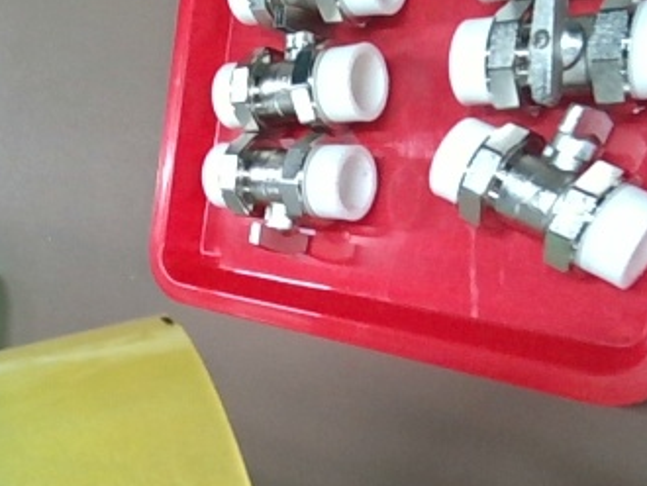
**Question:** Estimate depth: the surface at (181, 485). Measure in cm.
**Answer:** Around 16.8 centimeters

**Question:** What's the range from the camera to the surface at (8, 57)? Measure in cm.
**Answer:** Around 67.3 centimeters

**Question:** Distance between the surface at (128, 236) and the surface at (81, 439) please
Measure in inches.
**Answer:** Around 16.2 inches

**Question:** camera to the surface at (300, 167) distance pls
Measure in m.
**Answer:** Around 0.417 meters

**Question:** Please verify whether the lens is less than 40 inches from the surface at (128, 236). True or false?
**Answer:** True

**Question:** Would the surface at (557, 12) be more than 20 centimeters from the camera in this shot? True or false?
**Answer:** True

